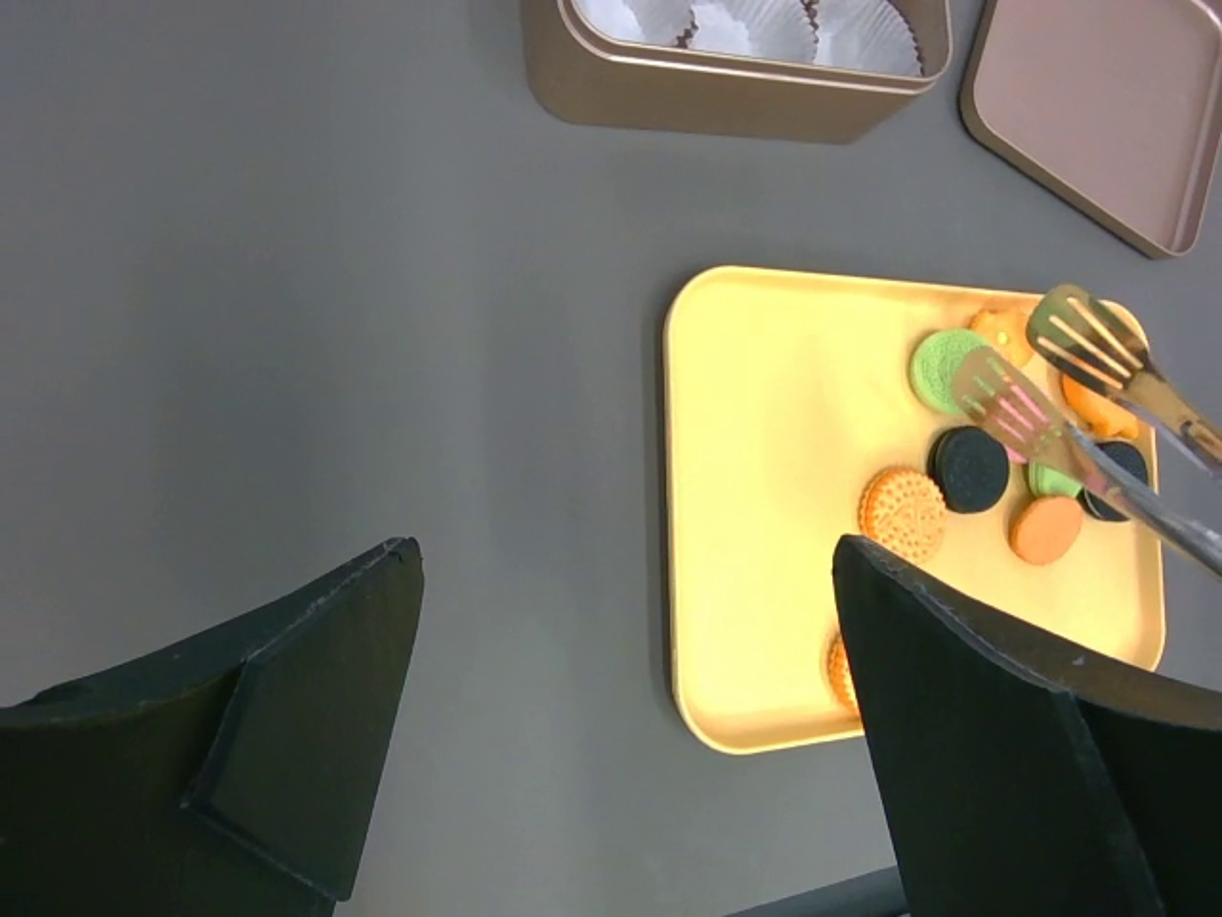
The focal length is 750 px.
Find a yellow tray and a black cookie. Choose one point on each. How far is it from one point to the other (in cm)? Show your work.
Yellow tray: pixel (791, 402), depth ~ 35.9 cm
Black cookie: pixel (969, 467), depth ~ 37.9 cm
Offset in the image plane ~ 10.1 cm
Depth offset = 37.9 - 35.9 = 2.0 cm
Straight-line distance = sqrt(offset in the image plane**2 + depth offset**2) = sqrt(10.1**2 + 2.0**2) = 10.3 cm
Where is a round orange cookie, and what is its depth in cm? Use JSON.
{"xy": [902, 514], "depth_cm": 36.5}
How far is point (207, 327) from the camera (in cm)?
27.7
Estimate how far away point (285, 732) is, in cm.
9.2
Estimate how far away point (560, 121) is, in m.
0.329
